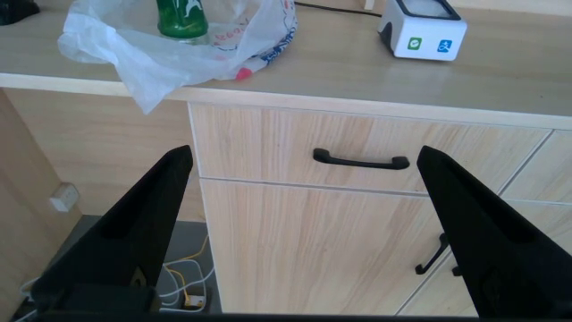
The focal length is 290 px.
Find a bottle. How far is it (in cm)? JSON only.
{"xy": [183, 23], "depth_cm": 38.0}
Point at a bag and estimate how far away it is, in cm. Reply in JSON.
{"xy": [112, 35], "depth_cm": 26.4}
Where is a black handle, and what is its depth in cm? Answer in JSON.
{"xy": [399, 162], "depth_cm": 38.7}
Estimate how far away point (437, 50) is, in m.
0.43
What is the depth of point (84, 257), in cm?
7.1
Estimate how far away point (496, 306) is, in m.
0.08
